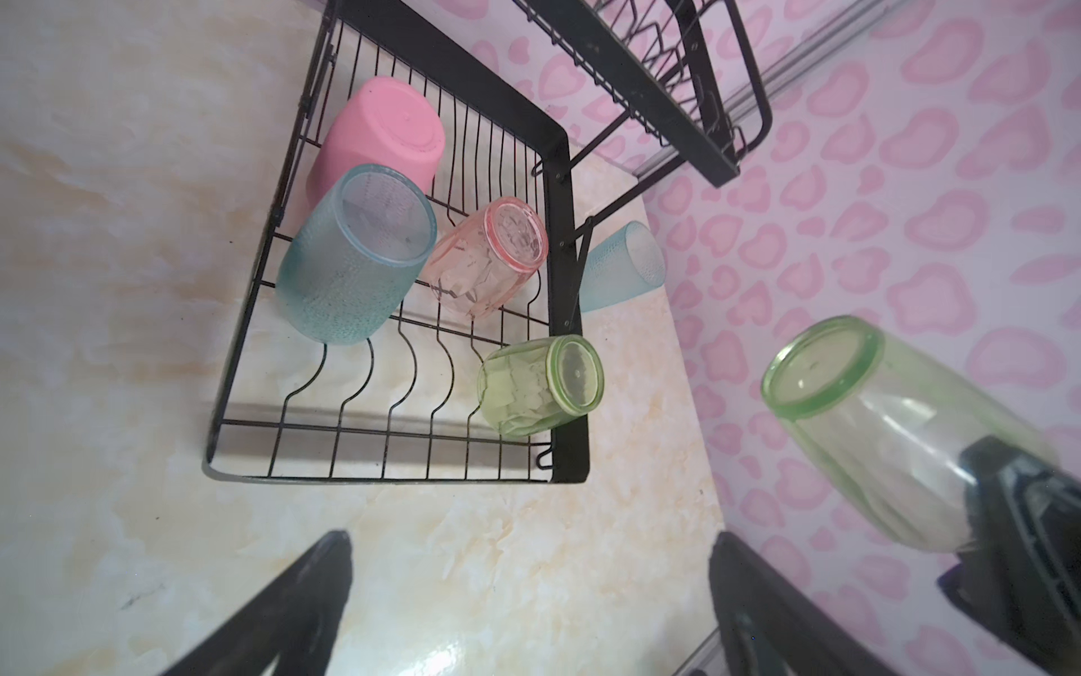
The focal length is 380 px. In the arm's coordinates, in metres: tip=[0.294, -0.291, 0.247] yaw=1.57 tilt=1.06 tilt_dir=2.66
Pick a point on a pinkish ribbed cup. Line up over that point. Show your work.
Pinkish ribbed cup: at (488, 258)
Where the gripper would land: (303, 534)
Offset right in the picture ≈ 0.072 m
Offset up in the picture ≈ 0.184 m
Picture right, in the arm's axes = (cos(yaw), sin(yaw)) = (cos(1.57), sin(1.57)) = (0.001, 1.000)
Picture up, in the arm's axes = (-sin(yaw), cos(yaw)) = (-1.000, 0.001)
Move = offset right · picture right + offset up · picture up = 0.072 · (0.001, 1.000) + 0.184 · (-1.000, 0.001) = (-0.184, 0.072) m
Target = tip + move = (0.294, -0.291) + (-0.184, 0.072) = (0.110, -0.219) m
Distance to move = √((-0.184)² + 0.072²) = 0.198 m
Lined up already (within 0.02 m)? 0.198 ≥ 0.02, so no
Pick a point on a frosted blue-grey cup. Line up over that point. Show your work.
Frosted blue-grey cup: at (356, 258)
Where the gripper would land: (303, 534)
Offset right in the picture ≈ -0.028 m (as if seen from straight overhead; perspective puts the point's pixel right of the landing spot)
Offset up in the picture ≈ 0.127 m
Picture right, in the arm's axes = (cos(yaw), sin(yaw)) = (cos(1.57), sin(1.57)) = (0.001, 1.000)
Picture up, in the arm's axes = (-sin(yaw), cos(yaw)) = (-1.000, 0.001)
Move = offset right · picture right + offset up · picture up = -0.028 · (0.001, 1.000) + 0.127 · (-1.000, 0.001) = (-0.127, -0.028) m
Target = tip + move = (0.294, -0.291) + (-0.127, -0.028) = (0.167, -0.319) m
Distance to move = √((-0.127)² + (-0.028)²) = 0.130 m
Lined up already (within 0.02 m)? 0.130 ≥ 0.02, so no
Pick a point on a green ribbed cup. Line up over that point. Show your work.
Green ribbed cup: at (541, 386)
Where the gripper would land: (303, 534)
Offset right in the picture ≈ 0.128 m
Offset up in the picture ≈ 0.097 m
Picture right, in the arm's axes = (cos(yaw), sin(yaw)) = (cos(1.57), sin(1.57)) = (0.001, 1.000)
Picture up, in the arm's axes = (-sin(yaw), cos(yaw)) = (-1.000, 0.001)
Move = offset right · picture right + offset up · picture up = 0.128 · (0.001, 1.000) + 0.097 · (-1.000, 0.001) = (-0.097, 0.128) m
Target = tip + move = (0.294, -0.291) + (-0.097, 0.128) = (0.197, -0.163) m
Distance to move = √((-0.097)² + 0.128²) = 0.161 m
Lined up already (within 0.02 m)? 0.161 ≥ 0.02, so no
